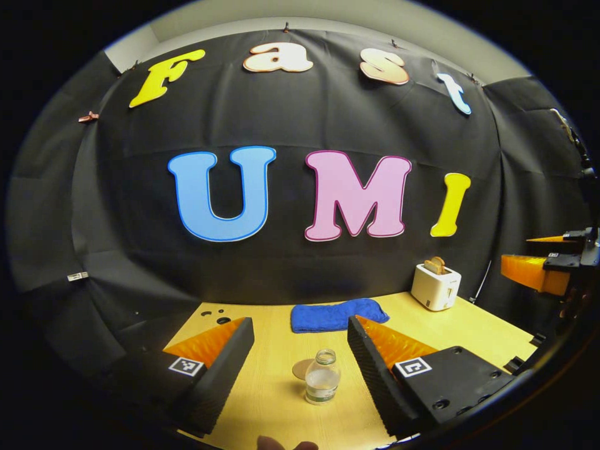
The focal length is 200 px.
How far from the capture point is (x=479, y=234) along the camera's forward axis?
0.67 meters

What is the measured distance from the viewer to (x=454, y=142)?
56.7 centimetres

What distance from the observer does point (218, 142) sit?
50.7cm

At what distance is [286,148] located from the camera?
0.54 metres

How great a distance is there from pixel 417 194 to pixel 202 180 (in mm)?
698

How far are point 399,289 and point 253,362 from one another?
0.67m

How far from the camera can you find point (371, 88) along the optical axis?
1.658 feet

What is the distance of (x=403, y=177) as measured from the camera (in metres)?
0.60

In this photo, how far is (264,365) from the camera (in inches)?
16.24

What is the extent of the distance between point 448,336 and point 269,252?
27.27 inches

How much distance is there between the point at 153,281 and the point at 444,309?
3.704ft

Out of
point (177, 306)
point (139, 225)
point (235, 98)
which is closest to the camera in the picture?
point (235, 98)

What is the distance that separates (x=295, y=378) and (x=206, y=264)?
0.48 meters

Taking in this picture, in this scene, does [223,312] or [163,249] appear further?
[223,312]

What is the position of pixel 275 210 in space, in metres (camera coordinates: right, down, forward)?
(-0.071, -0.048, 0.581)

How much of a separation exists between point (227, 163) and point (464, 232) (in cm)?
96.5

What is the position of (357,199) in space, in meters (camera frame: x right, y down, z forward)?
(0.175, -0.090, 0.597)

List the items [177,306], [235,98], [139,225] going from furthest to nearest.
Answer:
[177,306]
[139,225]
[235,98]

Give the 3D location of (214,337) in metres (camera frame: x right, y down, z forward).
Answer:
(-0.055, 0.081, 0.102)

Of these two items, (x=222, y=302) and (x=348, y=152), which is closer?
(x=348, y=152)

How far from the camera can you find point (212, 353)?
8.3cm

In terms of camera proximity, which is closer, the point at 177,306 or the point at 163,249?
the point at 163,249

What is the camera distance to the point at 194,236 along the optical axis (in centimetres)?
57.2
